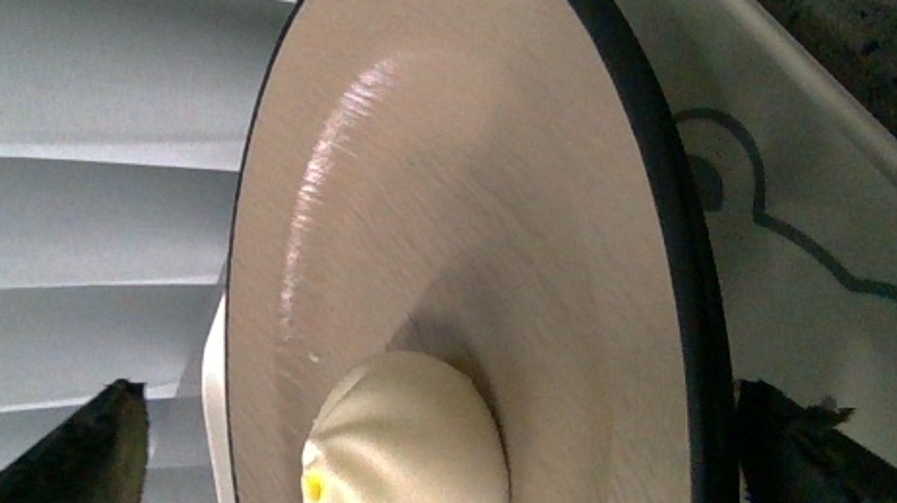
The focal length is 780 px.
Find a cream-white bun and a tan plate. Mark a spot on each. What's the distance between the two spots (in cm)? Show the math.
Cream-white bun: at (408, 480), depth ≈ 16.1 cm
Tan plate: at (515, 144), depth ≈ 16.5 cm
Difference in the image plane ≈ 7.4 cm
Depth difference = 16.5 − 16.1 = 0.4 cm
Total distance = √(difference in the image plane² + depth difference²) = √(7.4² + 0.4²) = 7.4 cm
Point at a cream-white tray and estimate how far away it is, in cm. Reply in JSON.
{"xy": [826, 224], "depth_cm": 12.6}
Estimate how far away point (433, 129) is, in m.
0.195
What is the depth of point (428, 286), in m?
0.205
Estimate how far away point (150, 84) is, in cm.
38.2
